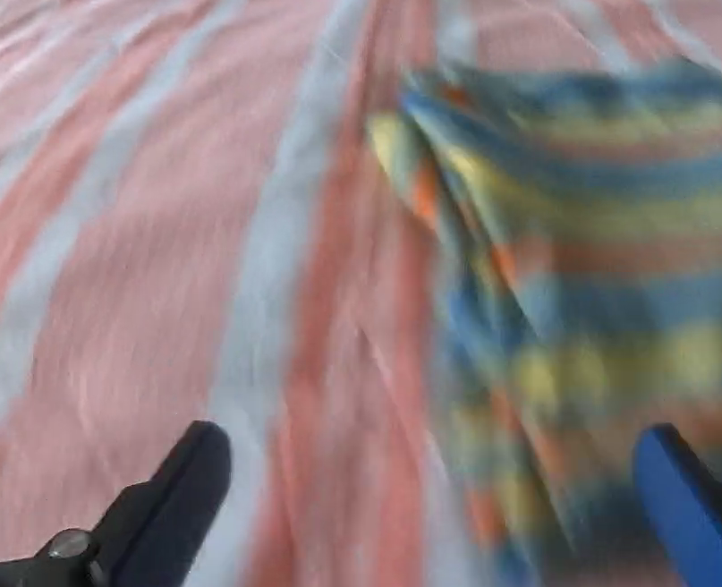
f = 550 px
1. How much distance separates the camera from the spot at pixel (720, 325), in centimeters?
16.3 centimeters.
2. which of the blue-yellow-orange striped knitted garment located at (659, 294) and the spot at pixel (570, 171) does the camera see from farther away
The spot at pixel (570, 171), by depth.
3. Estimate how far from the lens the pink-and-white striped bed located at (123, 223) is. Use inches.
Approximately 8.7 inches.
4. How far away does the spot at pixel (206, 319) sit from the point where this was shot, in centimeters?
Roughly 18.5 centimeters from the viewpoint.
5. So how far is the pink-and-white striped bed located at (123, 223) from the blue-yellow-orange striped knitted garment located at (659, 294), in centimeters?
My estimate is 21.4 centimeters.
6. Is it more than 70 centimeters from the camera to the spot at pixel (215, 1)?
No
